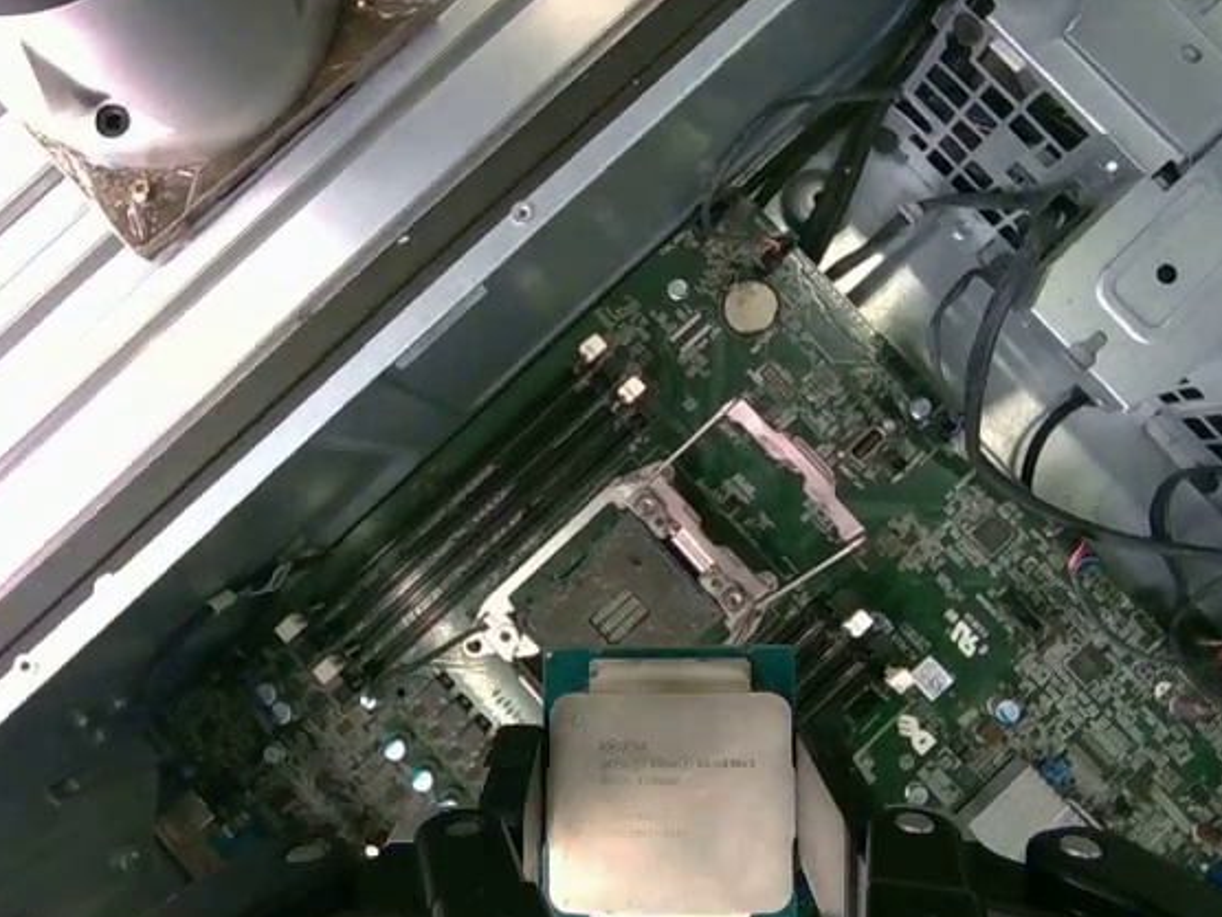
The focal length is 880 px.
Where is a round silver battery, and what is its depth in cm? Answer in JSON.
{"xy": [746, 302], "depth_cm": 32.4}
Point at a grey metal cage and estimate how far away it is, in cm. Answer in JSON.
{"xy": [1172, 260], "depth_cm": 24.5}
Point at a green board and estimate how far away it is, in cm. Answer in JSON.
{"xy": [979, 548], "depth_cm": 32.1}
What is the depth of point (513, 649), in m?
0.318
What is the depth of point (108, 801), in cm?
25.2
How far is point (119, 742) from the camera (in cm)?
26.8
